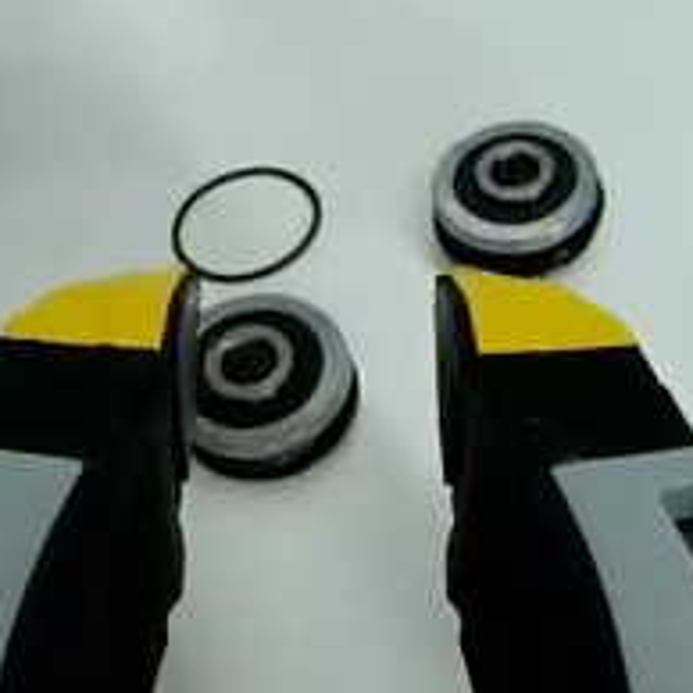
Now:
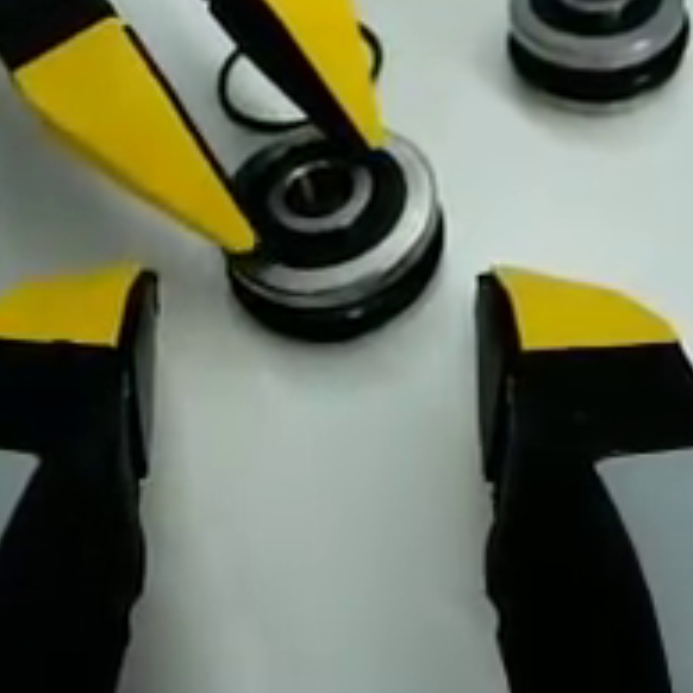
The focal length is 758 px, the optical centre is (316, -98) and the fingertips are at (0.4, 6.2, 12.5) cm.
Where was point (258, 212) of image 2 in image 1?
[196, 375]
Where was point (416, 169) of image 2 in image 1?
[332, 342]
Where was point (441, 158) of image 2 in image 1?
[359, 321]
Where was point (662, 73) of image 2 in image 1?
[581, 242]
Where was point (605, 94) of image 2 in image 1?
[525, 270]
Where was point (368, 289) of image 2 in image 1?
[292, 444]
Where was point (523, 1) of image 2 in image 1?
[447, 183]
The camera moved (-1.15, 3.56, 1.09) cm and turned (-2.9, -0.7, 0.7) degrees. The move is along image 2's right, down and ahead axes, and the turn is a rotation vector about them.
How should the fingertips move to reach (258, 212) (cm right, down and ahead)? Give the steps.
Same point in image 1: (196, 375)
Lens distortion: too large to triangulate
Depth ≈ 13.1 cm
Right of the camera ≈ -1.1 cm
Down from the camera ≈ 5.7 cm
From the fingertips = (right, down, depth) − fingertips = (-1.1, 5.7, 13.1) − (0.4, 6.2, 12.5) = (-1.5, -0.5, 0.6) cm
Between the fingers? maybe
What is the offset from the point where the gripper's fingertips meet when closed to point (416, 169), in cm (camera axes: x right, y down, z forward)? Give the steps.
Same point in image 1: (332, 342)
Lens distortion: too large to triangulate
Depth ≈ 13.4 cm
Right of the camera ≈ 1.8 cm
Down from the camera ≈ 5.0 cm
From the fingertips = (right, down, depth) − fingertips = (1.8, 5.0, 13.4) − (0.4, 6.2, 12.5) = (1.4, -1.2, 0.9) cm
Between the fingers? maybe
